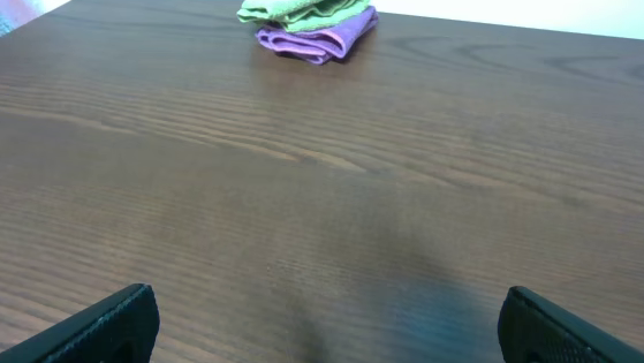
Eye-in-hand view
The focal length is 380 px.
Next: pixel column 315, row 263 or pixel column 210, row 16, which is closer to the camera?
pixel column 315, row 263
For the log: distance between pixel column 57, row 81 and pixel column 210, row 16?
~0.228 m
the camera and pixel column 219, row 81 less than 0.2 m apart?
no
Ranking pixel column 606, row 300 and pixel column 57, row 81 by distance from the camera, which comes out farther?
pixel column 57, row 81
Find out if pixel column 600, row 252 is farther than 0.6 m from the camera
no
Not the pixel distance, the real one: how far is pixel column 219, row 81 from pixel column 315, row 263?
~0.262 m
How far does the camera sit from pixel column 191, row 250?
~0.270 m
For the log: distance between pixel column 600, row 252 and pixel column 606, row 300?
~0.039 m
